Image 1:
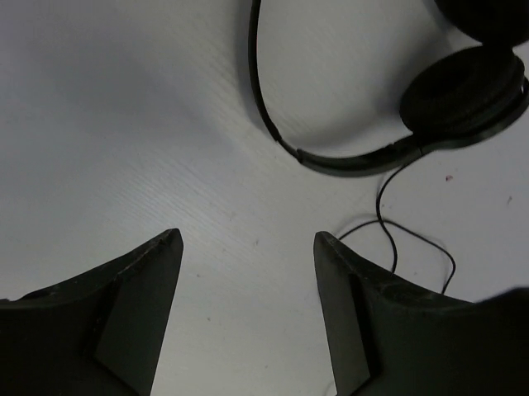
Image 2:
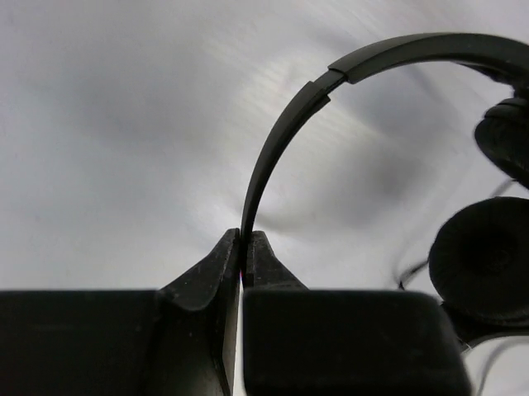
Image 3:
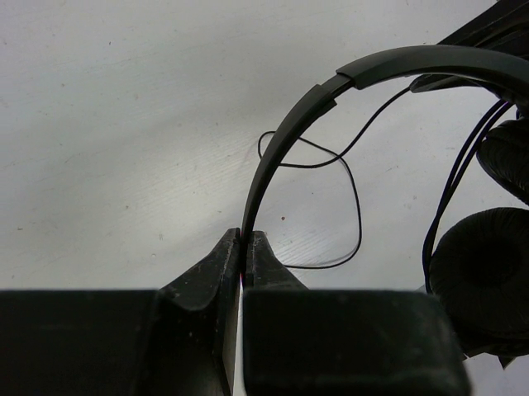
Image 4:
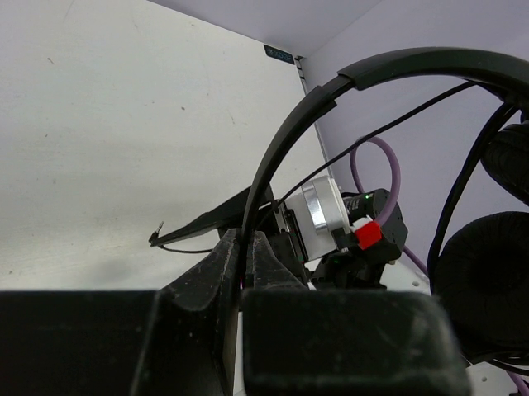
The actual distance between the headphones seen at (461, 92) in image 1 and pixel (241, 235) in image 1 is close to 17.1 centimetres.
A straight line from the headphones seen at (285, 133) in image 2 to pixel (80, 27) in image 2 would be 14.6 centimetres long.
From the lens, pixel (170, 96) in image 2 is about 19.9 centimetres away.
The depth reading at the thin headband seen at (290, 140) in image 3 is 11.0 centimetres.
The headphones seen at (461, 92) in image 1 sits 19.1 centimetres from the camera.
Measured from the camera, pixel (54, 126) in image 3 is 31.5 centimetres away.
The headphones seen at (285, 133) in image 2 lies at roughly 11.0 centimetres from the camera.
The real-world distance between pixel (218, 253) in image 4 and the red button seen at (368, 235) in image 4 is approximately 20.5 centimetres.
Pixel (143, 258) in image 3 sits 32.5 centimetres from the camera.
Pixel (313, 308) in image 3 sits 3.4 centimetres from the camera.
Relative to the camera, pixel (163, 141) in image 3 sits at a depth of 34.6 centimetres.
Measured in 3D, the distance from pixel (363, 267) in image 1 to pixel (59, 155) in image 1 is 18.0 centimetres.
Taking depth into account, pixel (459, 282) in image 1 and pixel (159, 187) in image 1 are 33.3 centimetres apart.
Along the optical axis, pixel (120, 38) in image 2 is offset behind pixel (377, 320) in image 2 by 15.0 centimetres.
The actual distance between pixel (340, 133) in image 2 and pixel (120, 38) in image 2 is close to 15.1 centimetres.
